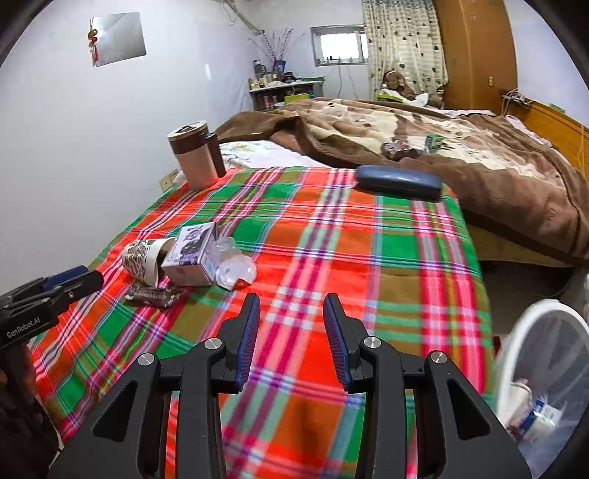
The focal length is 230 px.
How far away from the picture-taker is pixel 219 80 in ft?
5.153

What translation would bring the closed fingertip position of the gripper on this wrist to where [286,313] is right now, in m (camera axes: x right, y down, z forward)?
(-0.003, 0.025, 0.067)

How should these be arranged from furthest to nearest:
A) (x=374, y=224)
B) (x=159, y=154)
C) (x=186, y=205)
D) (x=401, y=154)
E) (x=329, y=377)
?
(x=159, y=154), (x=401, y=154), (x=186, y=205), (x=374, y=224), (x=329, y=377)

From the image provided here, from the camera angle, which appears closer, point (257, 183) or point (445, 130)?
point (257, 183)

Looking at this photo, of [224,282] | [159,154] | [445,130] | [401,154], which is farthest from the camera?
[159,154]

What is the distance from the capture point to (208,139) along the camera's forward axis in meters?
0.368

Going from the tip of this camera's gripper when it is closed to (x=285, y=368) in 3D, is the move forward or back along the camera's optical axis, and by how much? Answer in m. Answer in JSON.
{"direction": "forward", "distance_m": 0.028}

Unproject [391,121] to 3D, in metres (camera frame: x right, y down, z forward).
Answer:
(0.502, -0.594, 0.904)

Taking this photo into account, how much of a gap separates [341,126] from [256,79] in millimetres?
1913

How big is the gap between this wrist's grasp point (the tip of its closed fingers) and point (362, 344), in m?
0.059

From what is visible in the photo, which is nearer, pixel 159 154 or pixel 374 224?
pixel 374 224

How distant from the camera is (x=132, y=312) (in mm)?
217

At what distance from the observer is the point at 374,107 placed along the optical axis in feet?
4.013

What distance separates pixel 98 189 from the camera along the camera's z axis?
2.819 ft

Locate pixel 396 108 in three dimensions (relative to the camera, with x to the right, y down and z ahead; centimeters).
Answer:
(75.5, -94.8, 124.3)

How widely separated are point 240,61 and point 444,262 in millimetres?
2553

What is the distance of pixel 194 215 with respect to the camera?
363 millimetres

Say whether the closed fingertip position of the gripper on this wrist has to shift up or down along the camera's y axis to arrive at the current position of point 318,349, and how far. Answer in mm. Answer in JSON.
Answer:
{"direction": "down", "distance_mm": 47}

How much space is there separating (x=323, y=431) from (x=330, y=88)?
283.1cm

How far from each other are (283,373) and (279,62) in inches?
113.88

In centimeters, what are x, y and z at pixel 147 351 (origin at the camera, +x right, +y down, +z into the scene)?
(-14.1, 10.7, 17.7)

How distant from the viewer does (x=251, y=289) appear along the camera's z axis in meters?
0.224

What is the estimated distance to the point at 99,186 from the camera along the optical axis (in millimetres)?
860

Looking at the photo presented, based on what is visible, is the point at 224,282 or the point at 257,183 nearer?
the point at 224,282

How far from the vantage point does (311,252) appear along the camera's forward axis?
24.9 cm

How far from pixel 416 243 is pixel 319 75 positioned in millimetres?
2675

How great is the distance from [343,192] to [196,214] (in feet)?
0.810
